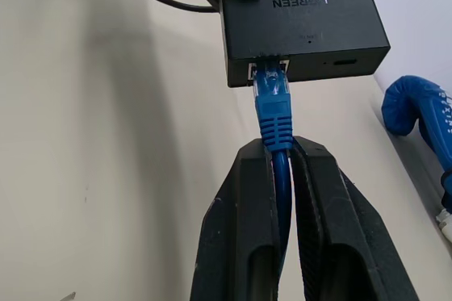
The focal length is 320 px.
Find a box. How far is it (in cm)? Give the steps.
Location: (303, 6)
Edge pixels: (223, 26), (377, 12)
Apparent size = √((377 − 223)² + (26 − 12)²) = 155 px
Actual size ≈ 5.9 cm
Depth = focal length × actual size / apparent size = 320 × 5.9 / 155 = 12.2 cm
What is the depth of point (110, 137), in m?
0.20
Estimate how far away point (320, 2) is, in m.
0.12
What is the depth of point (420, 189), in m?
0.52
